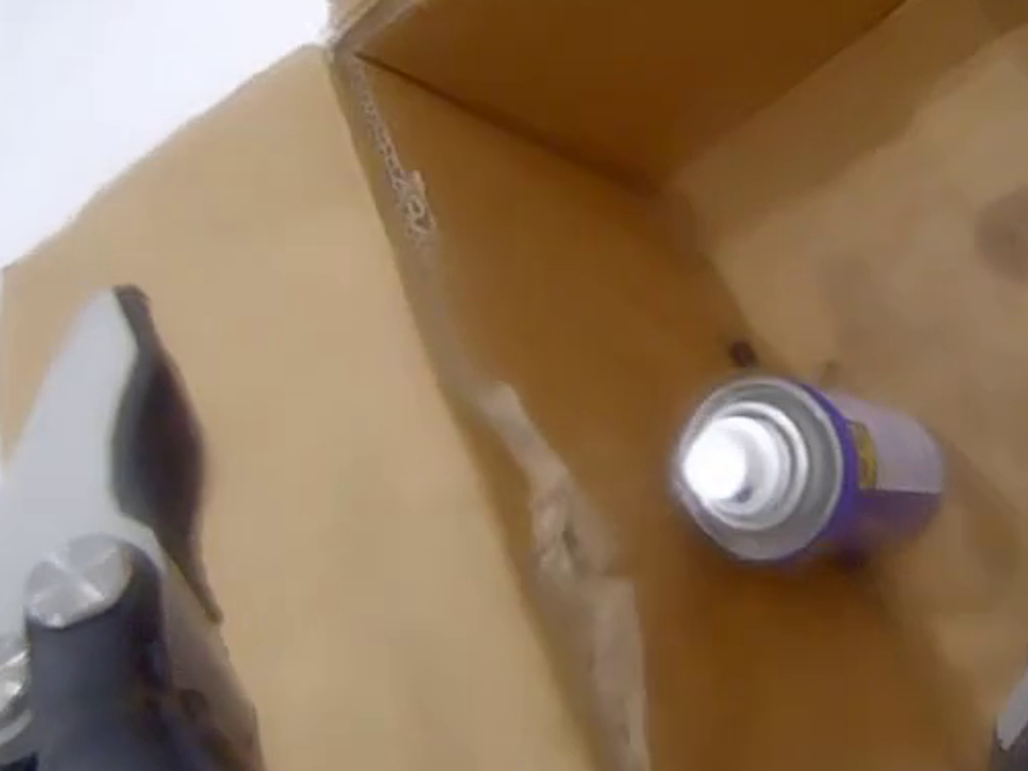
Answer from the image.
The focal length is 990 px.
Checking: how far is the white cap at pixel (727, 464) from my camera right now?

About 22.5 cm.

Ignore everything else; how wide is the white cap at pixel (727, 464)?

Probably around 2.6 cm.

